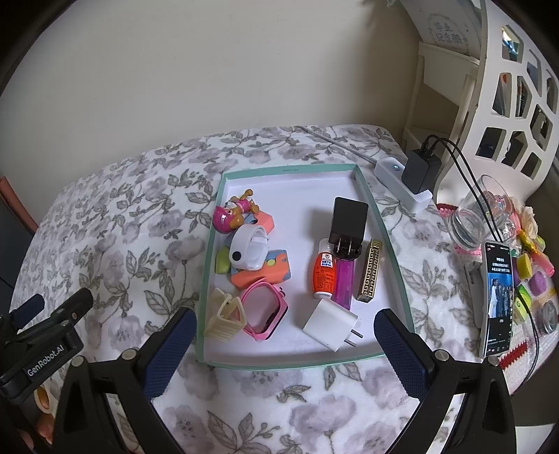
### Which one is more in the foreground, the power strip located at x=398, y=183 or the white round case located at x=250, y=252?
white round case

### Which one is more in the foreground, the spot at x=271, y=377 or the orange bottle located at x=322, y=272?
spot at x=271, y=377

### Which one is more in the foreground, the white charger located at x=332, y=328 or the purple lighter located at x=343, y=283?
white charger

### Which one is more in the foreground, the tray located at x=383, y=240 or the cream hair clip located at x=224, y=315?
cream hair clip

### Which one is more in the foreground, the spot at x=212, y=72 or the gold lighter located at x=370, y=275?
gold lighter located at x=370, y=275

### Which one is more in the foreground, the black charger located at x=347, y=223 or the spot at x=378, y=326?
spot at x=378, y=326

